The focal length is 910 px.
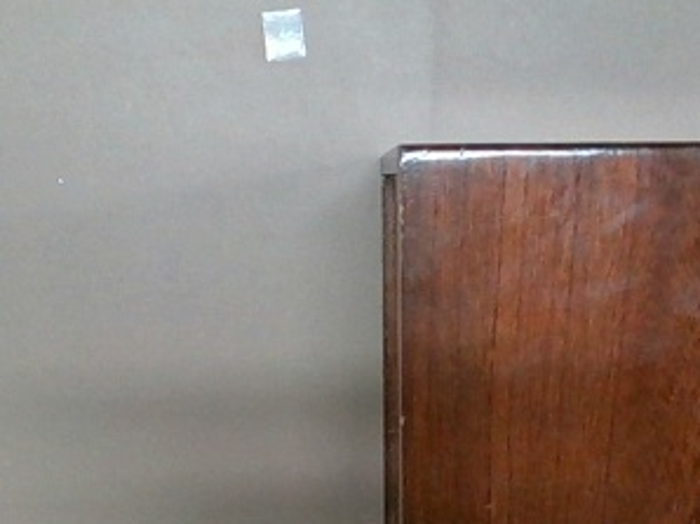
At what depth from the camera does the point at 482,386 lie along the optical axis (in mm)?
375

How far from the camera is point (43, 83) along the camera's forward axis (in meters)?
0.568

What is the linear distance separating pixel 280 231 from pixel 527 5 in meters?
0.206

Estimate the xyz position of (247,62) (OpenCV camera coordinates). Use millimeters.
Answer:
(-63, -122, 568)

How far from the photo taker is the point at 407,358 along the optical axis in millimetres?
374

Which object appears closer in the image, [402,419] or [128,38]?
[402,419]

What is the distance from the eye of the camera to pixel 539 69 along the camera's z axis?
0.571 meters

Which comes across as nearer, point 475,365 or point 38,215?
point 475,365

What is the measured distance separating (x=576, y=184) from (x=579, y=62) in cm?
22.8

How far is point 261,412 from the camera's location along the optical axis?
588 millimetres

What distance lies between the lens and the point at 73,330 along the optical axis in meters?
0.581

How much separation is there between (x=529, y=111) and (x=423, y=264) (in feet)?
0.782

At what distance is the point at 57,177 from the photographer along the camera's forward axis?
22.57 inches

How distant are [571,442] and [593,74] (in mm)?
279

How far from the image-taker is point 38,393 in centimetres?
58.4

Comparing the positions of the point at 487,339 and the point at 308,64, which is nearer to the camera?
the point at 487,339

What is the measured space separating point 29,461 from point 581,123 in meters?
0.416

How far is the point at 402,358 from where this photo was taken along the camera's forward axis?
0.375 m

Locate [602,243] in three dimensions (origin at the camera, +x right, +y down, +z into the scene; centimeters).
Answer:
(10.3, -0.7, 37.1)

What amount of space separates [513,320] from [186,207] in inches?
10.65

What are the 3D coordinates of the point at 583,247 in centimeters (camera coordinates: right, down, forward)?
(9.5, -0.5, 37.1)
